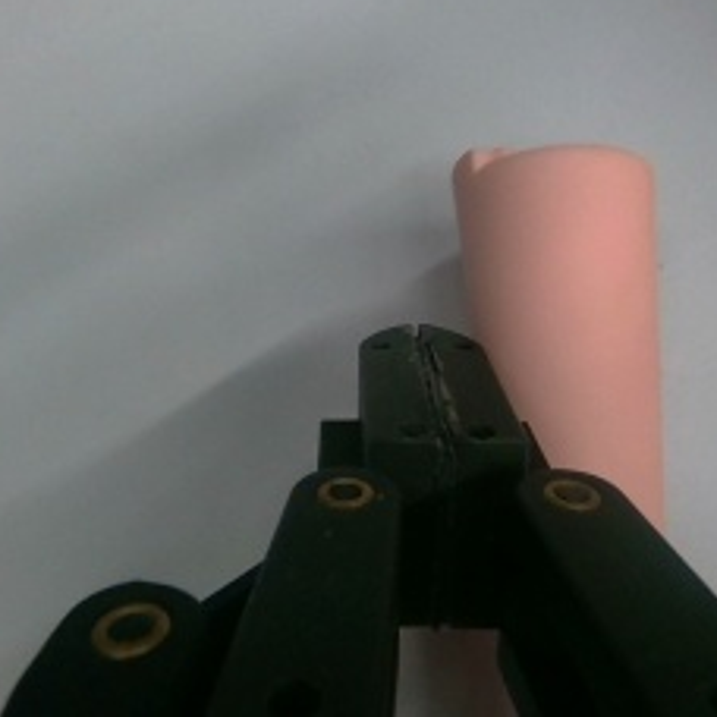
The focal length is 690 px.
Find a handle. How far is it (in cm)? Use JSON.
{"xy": [570, 294], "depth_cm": 9.2}
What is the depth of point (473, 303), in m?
0.10
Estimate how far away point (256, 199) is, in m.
0.13
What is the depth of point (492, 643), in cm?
9.4
